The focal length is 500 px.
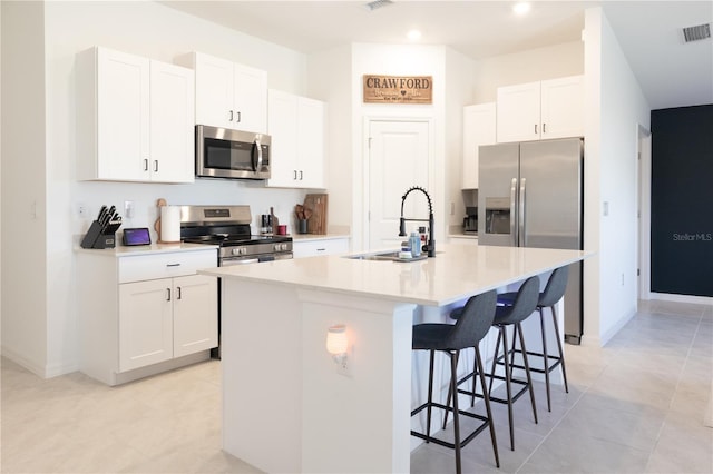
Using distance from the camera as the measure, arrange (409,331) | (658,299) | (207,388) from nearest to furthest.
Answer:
(409,331)
(207,388)
(658,299)

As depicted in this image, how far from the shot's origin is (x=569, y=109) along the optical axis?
4.52m

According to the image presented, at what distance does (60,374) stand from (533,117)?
4486 millimetres

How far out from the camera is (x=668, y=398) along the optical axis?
10.3 feet

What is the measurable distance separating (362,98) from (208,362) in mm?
2928

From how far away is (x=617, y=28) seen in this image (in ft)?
14.3

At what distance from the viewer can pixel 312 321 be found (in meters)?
1.98

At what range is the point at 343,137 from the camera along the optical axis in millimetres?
5125

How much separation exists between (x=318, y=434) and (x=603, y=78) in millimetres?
3838

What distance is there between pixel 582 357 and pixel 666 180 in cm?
400

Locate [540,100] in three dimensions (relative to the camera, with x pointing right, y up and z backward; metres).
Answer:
(1.73, 1.28, -4.68)

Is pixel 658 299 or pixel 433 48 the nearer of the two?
pixel 433 48

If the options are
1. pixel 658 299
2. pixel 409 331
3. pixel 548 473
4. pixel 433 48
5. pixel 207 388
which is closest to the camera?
pixel 409 331

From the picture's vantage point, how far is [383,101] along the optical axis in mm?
5062

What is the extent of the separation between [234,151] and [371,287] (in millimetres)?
2857

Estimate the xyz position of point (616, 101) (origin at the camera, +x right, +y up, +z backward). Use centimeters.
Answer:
(249, 129, -477)

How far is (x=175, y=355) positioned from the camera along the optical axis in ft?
11.7

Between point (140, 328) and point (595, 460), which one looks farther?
point (140, 328)

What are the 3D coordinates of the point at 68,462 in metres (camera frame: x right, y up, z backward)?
(-1.34, -1.05, -2.32)

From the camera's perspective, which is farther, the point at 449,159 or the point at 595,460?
the point at 449,159

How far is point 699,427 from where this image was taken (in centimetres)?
272

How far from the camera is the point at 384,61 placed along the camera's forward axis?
16.6 ft

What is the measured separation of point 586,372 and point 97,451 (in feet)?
10.4
